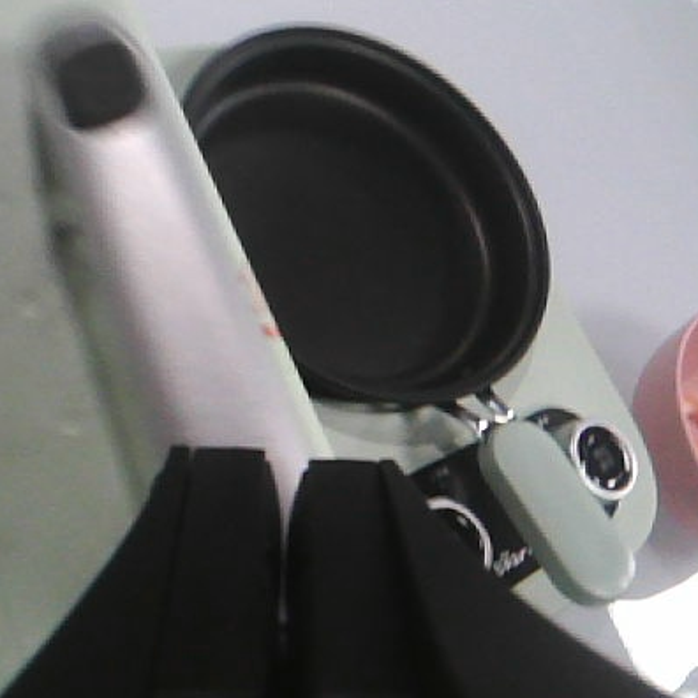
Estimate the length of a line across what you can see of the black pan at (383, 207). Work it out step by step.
Real span ~ 15.7 cm
Edge pixels: (303, 29), (464, 393)
Span in the image = sqrt((464 - 303)**2 + (393 - 29)**2) = 398 px
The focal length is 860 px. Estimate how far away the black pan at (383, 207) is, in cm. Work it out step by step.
Depth = focal length * real span / span in the image = 860 * 15.7 / 398 = 33.9 cm
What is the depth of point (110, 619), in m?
0.08
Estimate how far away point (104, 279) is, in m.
0.17
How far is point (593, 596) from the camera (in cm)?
27.5
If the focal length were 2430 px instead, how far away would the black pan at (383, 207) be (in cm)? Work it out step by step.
Depth = focal length * real span / span in the image = 2430 * 15.7 / 398 = 95.9 cm
